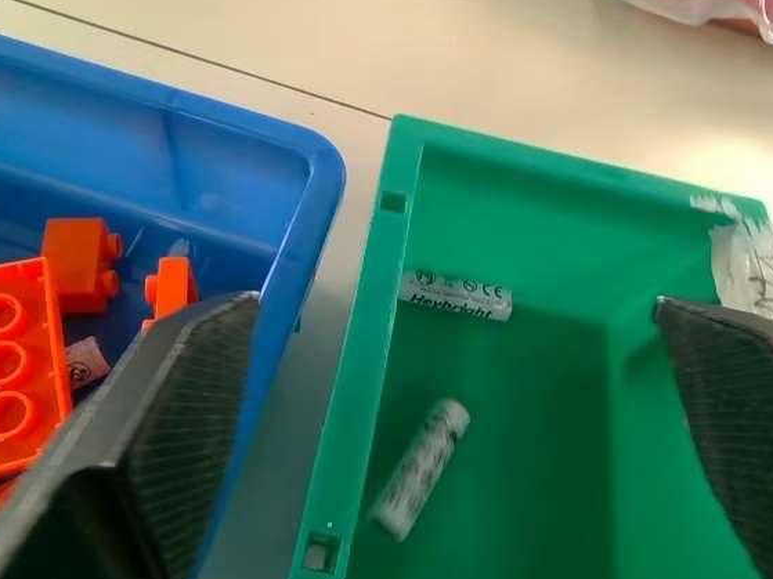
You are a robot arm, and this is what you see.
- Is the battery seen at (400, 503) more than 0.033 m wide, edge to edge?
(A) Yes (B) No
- B
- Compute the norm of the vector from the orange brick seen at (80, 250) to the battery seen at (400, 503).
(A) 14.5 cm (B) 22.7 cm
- A
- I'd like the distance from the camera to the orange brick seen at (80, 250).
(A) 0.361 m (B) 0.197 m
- B
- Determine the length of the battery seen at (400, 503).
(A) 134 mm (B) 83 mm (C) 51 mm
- C
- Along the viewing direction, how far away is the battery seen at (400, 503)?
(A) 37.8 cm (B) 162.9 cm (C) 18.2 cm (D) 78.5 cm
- C
